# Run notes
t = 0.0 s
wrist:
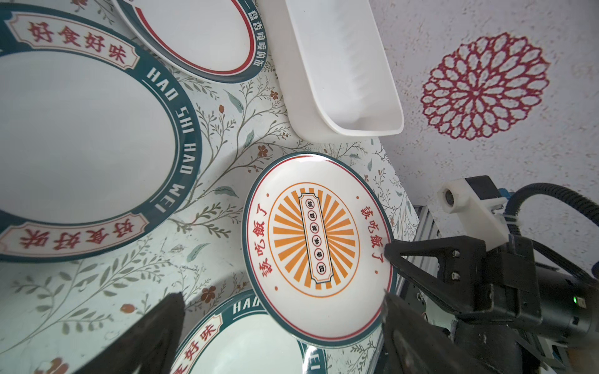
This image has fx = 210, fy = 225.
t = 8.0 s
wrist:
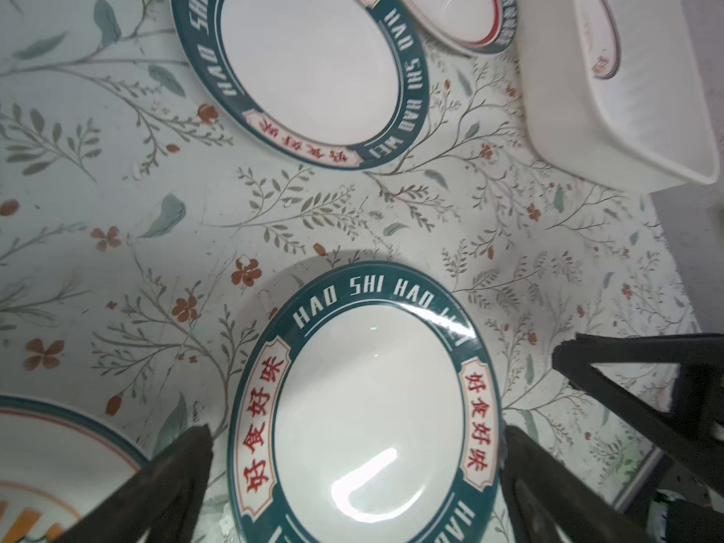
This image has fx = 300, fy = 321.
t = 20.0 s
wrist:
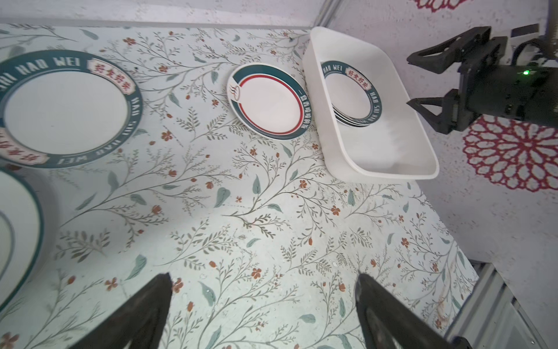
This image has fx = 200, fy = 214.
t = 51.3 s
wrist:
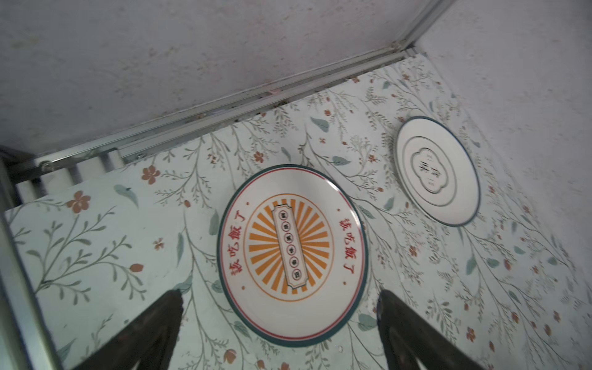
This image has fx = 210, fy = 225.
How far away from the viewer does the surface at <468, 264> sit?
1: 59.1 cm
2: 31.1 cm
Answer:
2
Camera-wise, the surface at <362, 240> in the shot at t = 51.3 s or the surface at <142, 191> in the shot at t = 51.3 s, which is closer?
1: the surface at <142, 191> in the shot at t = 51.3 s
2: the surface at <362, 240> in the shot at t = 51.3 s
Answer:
1
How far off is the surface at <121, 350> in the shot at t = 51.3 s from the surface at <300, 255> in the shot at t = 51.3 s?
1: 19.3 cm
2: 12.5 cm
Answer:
1
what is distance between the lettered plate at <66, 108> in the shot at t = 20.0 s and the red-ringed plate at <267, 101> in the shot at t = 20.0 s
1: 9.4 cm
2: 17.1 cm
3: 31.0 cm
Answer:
3
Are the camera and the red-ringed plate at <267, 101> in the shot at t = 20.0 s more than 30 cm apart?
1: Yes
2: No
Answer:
1
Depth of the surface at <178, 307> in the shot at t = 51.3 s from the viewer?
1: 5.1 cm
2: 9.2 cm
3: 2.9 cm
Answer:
2
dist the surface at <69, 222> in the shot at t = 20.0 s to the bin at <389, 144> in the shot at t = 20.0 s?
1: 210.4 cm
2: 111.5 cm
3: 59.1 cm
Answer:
3
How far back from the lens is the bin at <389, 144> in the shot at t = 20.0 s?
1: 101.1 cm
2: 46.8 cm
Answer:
2
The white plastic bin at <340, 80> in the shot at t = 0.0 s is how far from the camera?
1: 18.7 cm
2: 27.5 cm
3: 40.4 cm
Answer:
3
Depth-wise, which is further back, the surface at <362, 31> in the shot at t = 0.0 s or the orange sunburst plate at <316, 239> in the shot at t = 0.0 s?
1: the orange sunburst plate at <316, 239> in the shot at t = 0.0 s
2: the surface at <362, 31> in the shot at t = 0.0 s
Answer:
2
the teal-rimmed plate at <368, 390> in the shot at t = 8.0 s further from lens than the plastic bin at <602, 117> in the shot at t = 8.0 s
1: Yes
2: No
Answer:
2
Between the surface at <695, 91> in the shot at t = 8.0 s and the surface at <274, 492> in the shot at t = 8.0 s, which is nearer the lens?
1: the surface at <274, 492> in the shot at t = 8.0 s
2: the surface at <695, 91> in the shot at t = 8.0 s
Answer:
1
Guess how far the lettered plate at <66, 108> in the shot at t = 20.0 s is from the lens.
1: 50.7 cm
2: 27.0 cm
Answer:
2
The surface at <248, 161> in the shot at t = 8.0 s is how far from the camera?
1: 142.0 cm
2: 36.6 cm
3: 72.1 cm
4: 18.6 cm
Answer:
4
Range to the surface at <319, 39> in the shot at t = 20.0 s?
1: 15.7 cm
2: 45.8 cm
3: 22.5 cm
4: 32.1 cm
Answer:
2
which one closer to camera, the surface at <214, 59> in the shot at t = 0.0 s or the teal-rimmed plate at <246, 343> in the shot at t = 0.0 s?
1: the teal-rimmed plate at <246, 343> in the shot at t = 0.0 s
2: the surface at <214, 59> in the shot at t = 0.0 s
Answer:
1
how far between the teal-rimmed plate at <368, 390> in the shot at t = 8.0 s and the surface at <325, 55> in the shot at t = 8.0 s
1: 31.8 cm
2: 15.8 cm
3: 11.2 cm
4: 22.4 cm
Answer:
4
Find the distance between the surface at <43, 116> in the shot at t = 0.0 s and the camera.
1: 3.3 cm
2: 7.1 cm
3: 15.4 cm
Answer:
3
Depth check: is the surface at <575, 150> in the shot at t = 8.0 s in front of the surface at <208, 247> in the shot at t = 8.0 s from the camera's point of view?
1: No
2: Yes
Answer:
1
